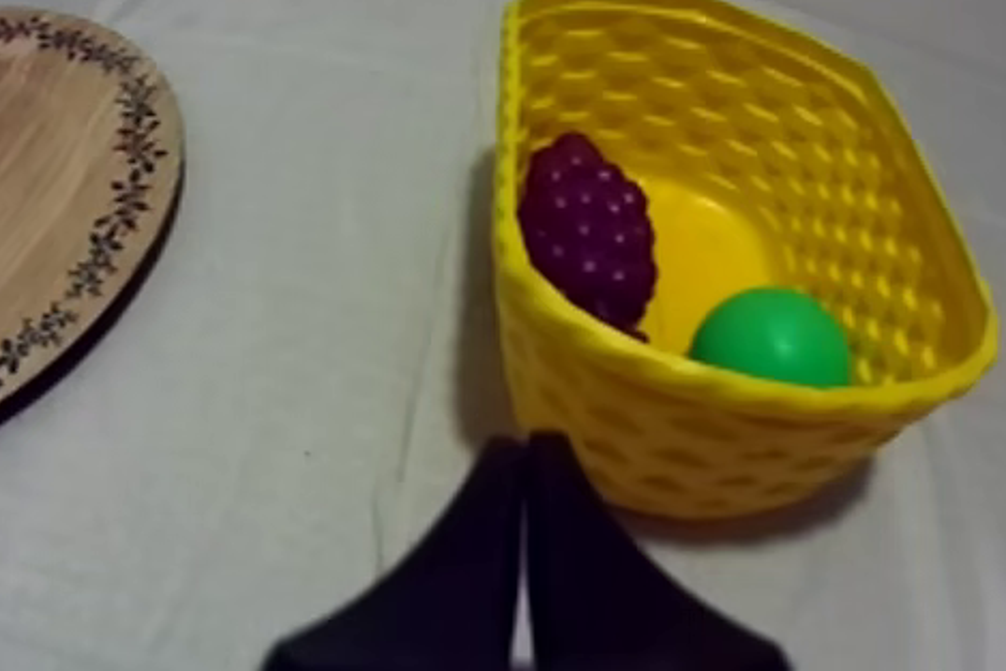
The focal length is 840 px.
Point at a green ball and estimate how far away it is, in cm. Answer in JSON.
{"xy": [773, 337], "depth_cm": 30.3}
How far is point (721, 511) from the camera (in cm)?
27.9
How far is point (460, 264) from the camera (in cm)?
36.2
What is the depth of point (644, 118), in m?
0.406
